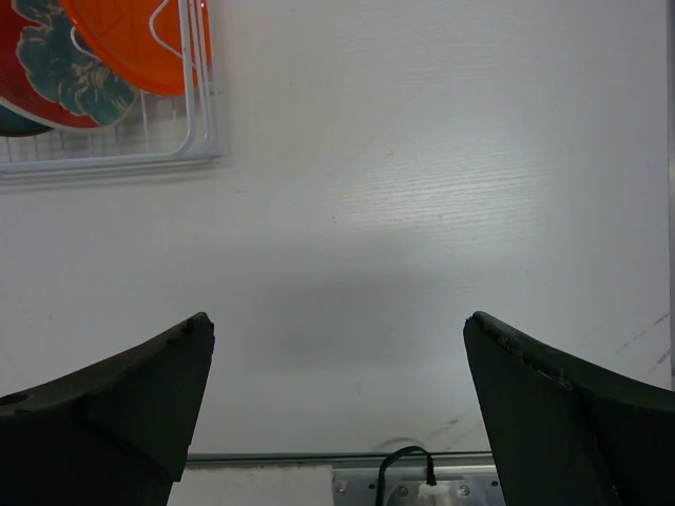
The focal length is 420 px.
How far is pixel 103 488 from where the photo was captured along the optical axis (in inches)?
3.15

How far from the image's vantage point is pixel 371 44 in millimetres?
383

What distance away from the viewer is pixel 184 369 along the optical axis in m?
0.12

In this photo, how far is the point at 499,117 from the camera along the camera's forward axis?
376 mm

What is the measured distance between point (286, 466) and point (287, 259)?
212 mm

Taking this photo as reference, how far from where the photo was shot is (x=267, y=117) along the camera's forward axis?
0.40m

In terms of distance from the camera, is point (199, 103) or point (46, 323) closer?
point (199, 103)

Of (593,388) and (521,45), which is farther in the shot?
(521,45)

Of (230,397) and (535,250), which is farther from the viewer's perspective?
(230,397)

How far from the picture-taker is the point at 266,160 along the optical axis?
40.2 centimetres

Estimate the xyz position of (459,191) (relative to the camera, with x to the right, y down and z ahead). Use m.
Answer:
(0.109, -0.060, 0.386)

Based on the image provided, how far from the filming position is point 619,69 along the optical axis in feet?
1.19

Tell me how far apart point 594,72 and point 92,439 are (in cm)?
44.1

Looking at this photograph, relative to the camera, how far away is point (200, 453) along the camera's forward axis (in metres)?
0.44

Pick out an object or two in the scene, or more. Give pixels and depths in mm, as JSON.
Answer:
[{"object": "red floral plate", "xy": [58, 63], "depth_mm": 365}, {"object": "orange plate", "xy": [137, 47], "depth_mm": 323}]

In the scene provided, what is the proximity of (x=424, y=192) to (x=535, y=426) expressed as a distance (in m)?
0.31

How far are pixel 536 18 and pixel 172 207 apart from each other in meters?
0.38

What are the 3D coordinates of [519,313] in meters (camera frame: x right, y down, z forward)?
(0.167, 0.055, 0.390)
